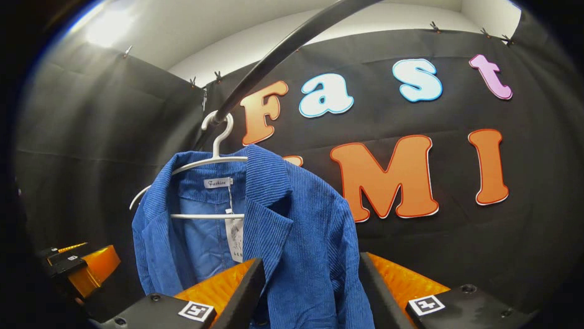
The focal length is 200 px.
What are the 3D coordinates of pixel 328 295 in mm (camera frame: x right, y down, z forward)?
(50, 220, 232)

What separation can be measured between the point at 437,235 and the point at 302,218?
0.561m

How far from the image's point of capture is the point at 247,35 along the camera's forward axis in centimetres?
162.6

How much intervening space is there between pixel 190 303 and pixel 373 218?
0.670 metres

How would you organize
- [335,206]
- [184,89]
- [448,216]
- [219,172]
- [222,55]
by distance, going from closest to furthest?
[335,206], [219,172], [448,216], [184,89], [222,55]

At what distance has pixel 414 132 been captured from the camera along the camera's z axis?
0.613 m

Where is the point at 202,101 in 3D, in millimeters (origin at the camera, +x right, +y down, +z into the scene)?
(-642, -512, 1264)

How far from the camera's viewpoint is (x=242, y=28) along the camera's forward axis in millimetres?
1724

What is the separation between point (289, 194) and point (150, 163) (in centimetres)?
98.0

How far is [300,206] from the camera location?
0.267 metres

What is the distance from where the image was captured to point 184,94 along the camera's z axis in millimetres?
1147

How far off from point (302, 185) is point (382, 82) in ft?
2.311

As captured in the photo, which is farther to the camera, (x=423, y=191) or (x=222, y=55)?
(x=222, y=55)

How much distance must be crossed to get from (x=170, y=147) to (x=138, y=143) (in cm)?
20.3

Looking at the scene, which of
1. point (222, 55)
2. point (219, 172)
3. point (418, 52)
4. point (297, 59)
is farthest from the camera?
point (222, 55)

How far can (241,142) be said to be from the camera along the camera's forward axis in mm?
1000

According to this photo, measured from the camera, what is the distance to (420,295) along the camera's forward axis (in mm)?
66

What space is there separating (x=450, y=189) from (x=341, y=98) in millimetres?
588

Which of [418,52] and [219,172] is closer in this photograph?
[219,172]

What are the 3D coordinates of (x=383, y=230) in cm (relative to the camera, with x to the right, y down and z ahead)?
(31.5, 25.8, 60.2)

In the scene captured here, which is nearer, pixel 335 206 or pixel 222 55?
pixel 335 206

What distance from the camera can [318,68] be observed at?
875mm

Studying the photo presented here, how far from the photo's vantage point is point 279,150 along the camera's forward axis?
874mm
